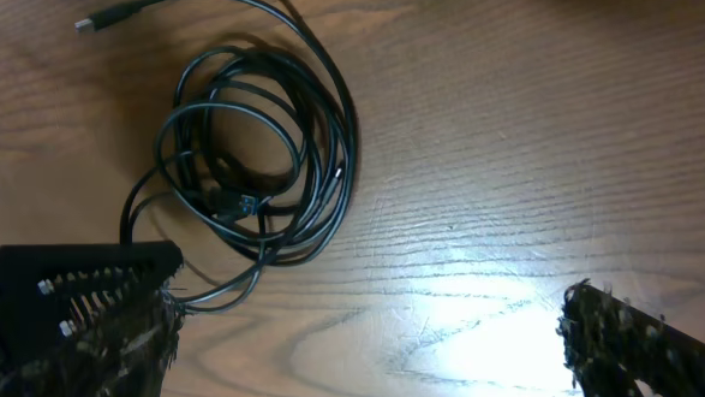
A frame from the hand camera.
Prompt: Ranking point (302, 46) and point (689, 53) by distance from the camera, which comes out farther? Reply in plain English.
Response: That's point (302, 46).

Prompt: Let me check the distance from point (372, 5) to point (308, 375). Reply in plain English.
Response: roughly 269 mm

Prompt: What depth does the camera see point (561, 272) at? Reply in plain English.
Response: The depth is 221 mm.

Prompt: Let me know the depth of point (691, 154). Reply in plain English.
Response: The depth is 185 mm.

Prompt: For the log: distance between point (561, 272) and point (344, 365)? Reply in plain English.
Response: Best guess: 167 mm.

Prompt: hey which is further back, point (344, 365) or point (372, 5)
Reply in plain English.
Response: Point (344, 365) is deeper.

